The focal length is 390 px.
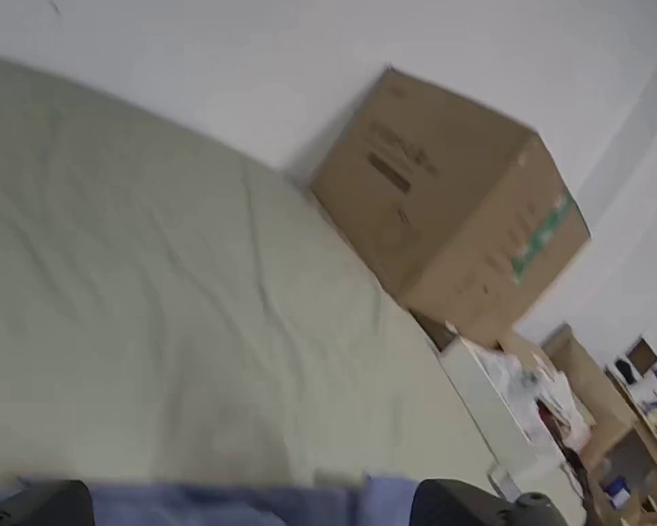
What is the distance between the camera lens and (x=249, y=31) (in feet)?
3.125

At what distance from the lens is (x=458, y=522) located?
0.247ft

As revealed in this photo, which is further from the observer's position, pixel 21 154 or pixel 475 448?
pixel 475 448

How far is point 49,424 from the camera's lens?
0.178 metres

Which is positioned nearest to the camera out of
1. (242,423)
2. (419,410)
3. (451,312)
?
(242,423)

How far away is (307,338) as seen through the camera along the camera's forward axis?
18.66 inches

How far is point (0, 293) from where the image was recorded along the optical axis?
0.718 ft

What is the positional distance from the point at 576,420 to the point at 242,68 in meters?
1.492

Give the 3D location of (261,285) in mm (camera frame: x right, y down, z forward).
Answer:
(-88, 30, 505)

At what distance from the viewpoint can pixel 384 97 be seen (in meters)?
1.168

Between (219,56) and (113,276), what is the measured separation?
0.870 meters

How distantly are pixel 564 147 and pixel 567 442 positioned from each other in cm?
133.8

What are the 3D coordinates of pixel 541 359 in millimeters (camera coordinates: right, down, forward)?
(894, 358, 1436)

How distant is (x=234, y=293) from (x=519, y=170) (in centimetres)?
67.3

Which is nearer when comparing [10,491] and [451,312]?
[10,491]

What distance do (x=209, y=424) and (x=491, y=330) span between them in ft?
3.397

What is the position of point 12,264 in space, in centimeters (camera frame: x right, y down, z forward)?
(-25.9, -0.7, 24.7)

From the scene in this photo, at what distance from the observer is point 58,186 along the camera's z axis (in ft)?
1.237

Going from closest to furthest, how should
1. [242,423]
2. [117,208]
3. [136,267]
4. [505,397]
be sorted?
1. [242,423]
2. [136,267]
3. [117,208]
4. [505,397]

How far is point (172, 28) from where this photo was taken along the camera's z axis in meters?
0.857

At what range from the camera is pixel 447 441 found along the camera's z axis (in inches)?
20.19

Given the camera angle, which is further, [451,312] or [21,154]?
[451,312]

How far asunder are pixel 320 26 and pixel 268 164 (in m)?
0.466
